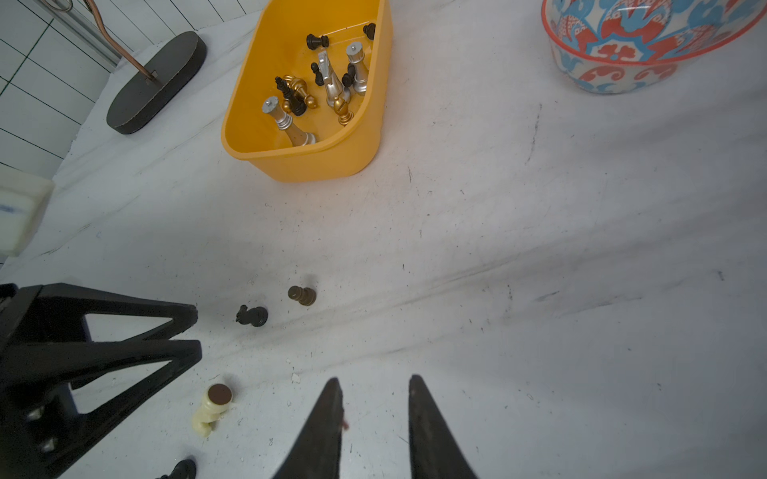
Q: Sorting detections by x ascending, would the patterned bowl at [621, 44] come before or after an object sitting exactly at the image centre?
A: after
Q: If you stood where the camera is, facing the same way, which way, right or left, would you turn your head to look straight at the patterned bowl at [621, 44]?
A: right
